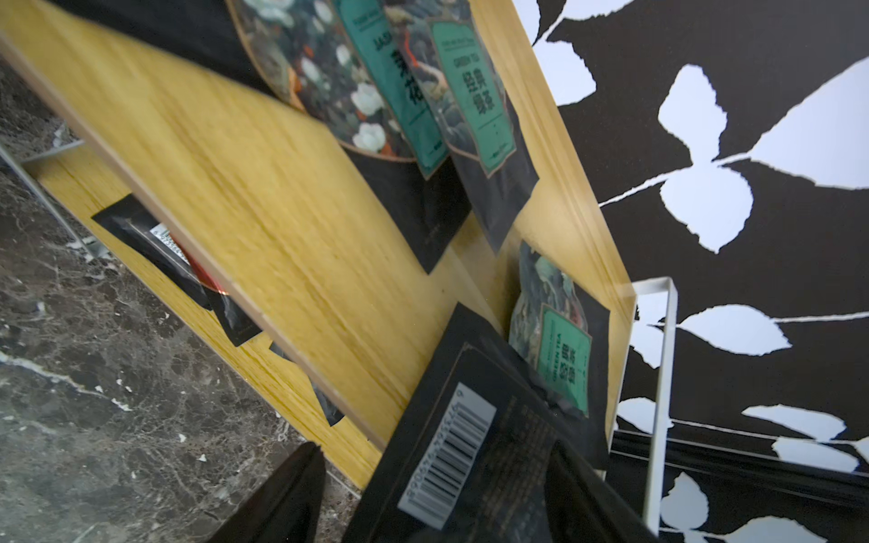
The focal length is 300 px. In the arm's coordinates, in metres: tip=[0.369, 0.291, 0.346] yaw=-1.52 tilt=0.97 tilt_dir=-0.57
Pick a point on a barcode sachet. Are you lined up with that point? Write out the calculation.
Barcode sachet: pixel (488, 414)
Spot straight below the gripper: (432, 452)
Error right in the image ≈ 0.013 m
Error up in the image ≈ 0.010 m
Image right, in the arm's axes = (cos(yaw), sin(yaw)) = (cos(-1.52), sin(-1.52)) = (0.051, -0.999)
Image up, in the arm's axes = (-sin(yaw), cos(yaw)) = (0.999, 0.051)
Move = error right · image right + error up · image up = 0.013 · (0.051, -0.999) + 0.010 · (0.999, 0.051) = (0.011, -0.012) m
New position = tip + move = (0.369, 0.291) + (0.011, -0.012) = (0.380, 0.279) m
Distance to move = √(0.011² + (-0.012)²) = 0.016 m
Lined up (within 0.02 m)? 0.016 < 0.02, so yes
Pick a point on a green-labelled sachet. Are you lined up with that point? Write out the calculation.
Green-labelled sachet: pixel (562, 350)
Spot straight below the gripper: (432, 452)
Error right in the image ≈ 0.067 m
Error up in the image ≈ 0.032 m
Image right, in the arm's axes = (cos(yaw), sin(yaw)) = (cos(-1.52), sin(-1.52)) = (0.051, -0.999)
Image up, in the arm's axes = (-sin(yaw), cos(yaw)) = (0.999, 0.051)
Move = error right · image right + error up · image up = 0.067 · (0.051, -0.999) + 0.032 · (0.999, 0.051) = (0.035, -0.065) m
New position = tip + move = (0.369, 0.291) + (0.035, -0.065) = (0.404, 0.226) m
Distance to move = √(0.035² + (-0.065)²) = 0.074 m
Lined up (within 0.02 m)? 0.074 ≥ 0.02, so no
